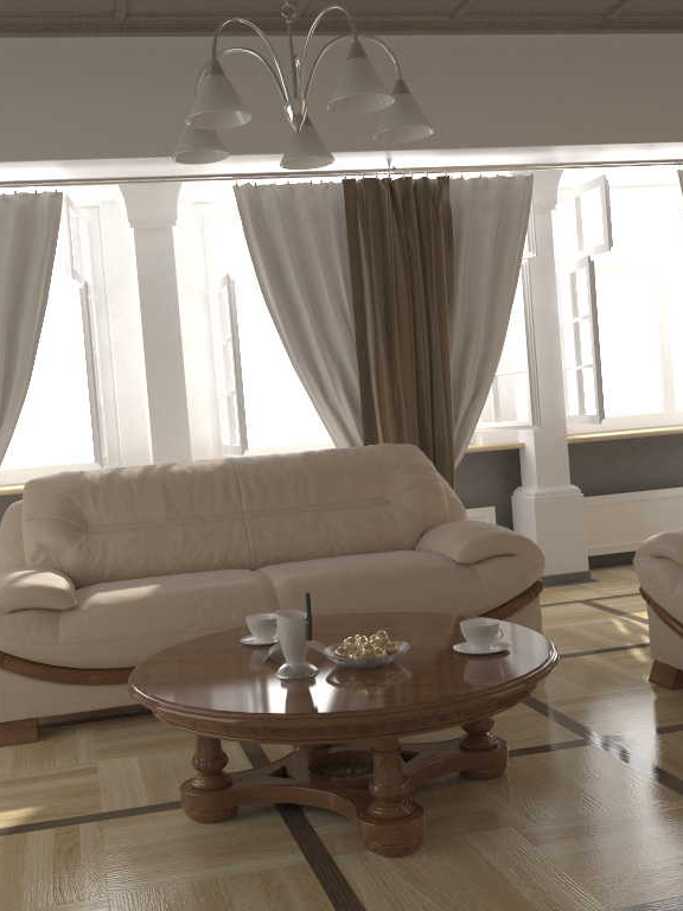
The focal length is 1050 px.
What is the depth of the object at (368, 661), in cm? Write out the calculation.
Edges: (323, 653), (409, 648)
Real size ≈ 22.8 cm
Size in the image = √((409 − 323)² + (653 − 648)²) = 86 px
Distance from the camera = focal length × real size ÷ size in the image = 1050 × 22.8 ÷ 86 = 278.4 cm
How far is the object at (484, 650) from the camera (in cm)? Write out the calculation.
Edges: (452, 649), (510, 647)
Real size ≈ 15.4 cm
Size in the image = √((510 − 452)² + (649 − 647)²) = 58 px
Distance from the camera = focal length × real size ÷ size in the image = 1050 × 15.4 ÷ 58 = 278.8 cm
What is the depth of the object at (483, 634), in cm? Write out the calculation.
Edges: (461, 631), (501, 631)
Real size ≈ 10.6 cm
Size in the image = 501 − 461 = 40 px
Distance from the camera = focal length × real size ÷ size in the image = 1050 × 10.6 ÷ 40 = 278.2 cm
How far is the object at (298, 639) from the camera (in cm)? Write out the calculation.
Edges: (296, 610), (297, 679)
Real size ≈ 17.9 cm
Size in the image = √((297 − 296)² + (679 − 610)²) = 69 px
Distance from the camera = focal length × real size ÷ size in the image = 1050 × 17.9 ÷ 69 = 272.4 cm
